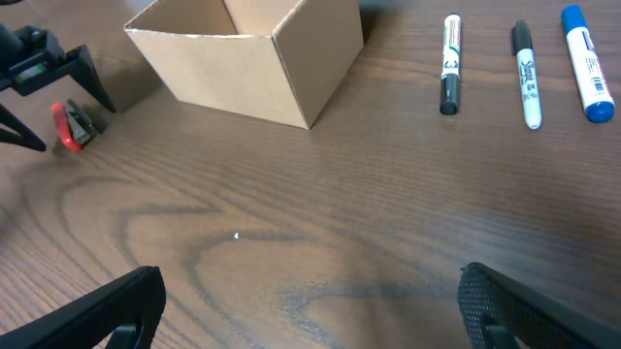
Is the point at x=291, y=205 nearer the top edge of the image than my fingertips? yes
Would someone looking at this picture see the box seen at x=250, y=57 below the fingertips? no
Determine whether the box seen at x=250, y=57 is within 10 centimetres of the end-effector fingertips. no
